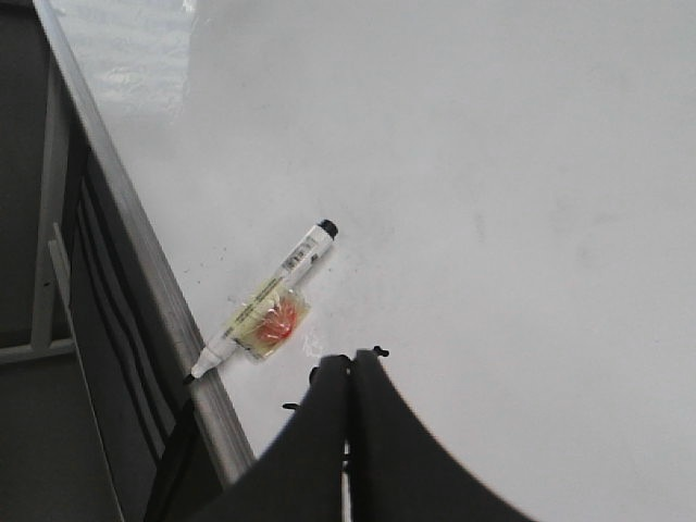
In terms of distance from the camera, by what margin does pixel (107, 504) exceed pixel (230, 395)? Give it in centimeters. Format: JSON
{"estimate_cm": 77.3}

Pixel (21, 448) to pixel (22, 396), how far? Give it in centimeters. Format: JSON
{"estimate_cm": 12.8}

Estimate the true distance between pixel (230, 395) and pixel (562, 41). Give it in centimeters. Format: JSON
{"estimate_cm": 31.8}

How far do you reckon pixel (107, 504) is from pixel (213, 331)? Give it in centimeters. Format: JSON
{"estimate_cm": 97.1}

